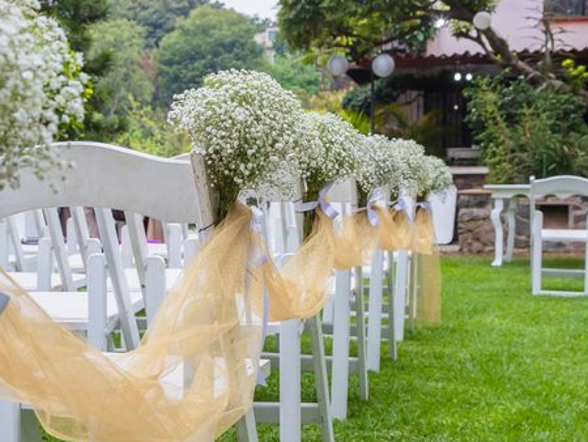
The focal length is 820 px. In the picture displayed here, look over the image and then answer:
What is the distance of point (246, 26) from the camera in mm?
45108

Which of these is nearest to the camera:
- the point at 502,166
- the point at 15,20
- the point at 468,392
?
the point at 15,20

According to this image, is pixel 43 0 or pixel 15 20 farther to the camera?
pixel 43 0

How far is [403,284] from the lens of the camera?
519 cm

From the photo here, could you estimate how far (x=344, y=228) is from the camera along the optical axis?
11.3 ft

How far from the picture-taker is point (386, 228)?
4.28m

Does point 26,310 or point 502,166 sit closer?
point 26,310

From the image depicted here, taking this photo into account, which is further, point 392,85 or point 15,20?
point 392,85

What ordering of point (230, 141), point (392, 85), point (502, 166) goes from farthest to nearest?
point (392, 85), point (502, 166), point (230, 141)

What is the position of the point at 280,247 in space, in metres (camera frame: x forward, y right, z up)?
(4.54, -0.08, -0.15)

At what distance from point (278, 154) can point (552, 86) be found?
10.9 metres

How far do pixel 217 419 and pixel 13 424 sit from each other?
74 cm

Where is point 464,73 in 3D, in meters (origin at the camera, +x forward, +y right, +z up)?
(14.02, 2.87, 2.48)

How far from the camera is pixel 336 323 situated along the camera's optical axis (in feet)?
11.1

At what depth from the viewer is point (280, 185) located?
2.10 m

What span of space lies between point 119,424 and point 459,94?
45.9ft

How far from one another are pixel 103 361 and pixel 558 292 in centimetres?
646

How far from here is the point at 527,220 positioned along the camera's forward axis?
10.8 metres

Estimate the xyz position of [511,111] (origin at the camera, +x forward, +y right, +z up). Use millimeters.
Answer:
(12238, 3194, 1603)

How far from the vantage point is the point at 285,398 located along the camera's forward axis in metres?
2.67

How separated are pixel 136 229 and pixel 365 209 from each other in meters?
1.49

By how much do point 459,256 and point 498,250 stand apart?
3.35 ft

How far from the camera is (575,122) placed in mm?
11625
